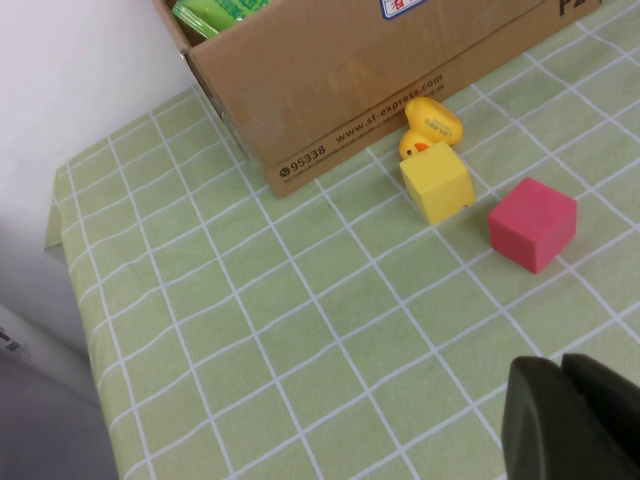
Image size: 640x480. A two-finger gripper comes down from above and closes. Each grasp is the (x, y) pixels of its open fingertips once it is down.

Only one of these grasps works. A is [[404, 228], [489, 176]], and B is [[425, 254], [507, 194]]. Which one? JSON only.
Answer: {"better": "A", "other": "slips"}

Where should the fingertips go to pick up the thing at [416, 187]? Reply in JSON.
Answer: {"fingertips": [[401, 210], [475, 174]]}

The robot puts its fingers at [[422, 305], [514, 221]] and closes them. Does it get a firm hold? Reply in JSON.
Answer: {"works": false, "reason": "finger_hits_object"}

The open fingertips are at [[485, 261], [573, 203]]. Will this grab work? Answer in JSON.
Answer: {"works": true}

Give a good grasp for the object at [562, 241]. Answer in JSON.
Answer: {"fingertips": [[503, 289], [594, 201]]}

